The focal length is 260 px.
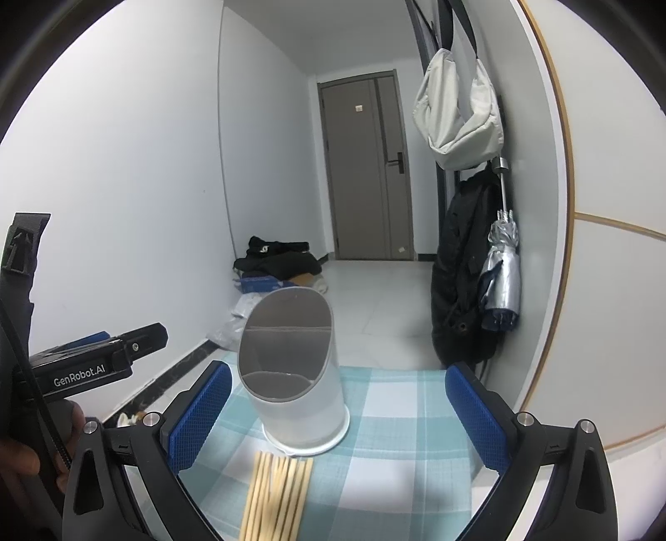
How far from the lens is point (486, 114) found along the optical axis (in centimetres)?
33.7

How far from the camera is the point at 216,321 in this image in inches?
51.68

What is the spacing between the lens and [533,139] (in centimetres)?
26.4

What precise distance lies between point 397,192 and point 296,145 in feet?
3.528

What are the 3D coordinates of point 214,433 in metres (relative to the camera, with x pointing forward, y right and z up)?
(0.292, -0.179, -0.206)

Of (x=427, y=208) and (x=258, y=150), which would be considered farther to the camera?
(x=427, y=208)

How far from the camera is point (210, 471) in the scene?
0.750ft

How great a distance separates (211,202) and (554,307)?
148.2cm

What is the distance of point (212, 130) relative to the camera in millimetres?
1127

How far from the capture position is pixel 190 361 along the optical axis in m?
1.105

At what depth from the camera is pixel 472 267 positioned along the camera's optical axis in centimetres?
46.7

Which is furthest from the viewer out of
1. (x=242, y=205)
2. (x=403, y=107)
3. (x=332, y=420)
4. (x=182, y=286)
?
(x=403, y=107)

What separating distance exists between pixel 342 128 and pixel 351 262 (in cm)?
143.9

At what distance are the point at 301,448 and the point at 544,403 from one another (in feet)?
1.382

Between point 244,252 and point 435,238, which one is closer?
point 244,252

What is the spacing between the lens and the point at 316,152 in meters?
2.416

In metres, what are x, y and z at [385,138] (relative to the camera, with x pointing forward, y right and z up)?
(2.193, 0.442, 1.481)

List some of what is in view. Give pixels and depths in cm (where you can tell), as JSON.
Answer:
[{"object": "silver umbrella", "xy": [504, 275], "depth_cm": 39.7}, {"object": "white bag", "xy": [458, 112], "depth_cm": 41.0}, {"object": "holder", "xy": [296, 375]}, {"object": "black coat", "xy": [462, 283], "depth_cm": 49.0}]
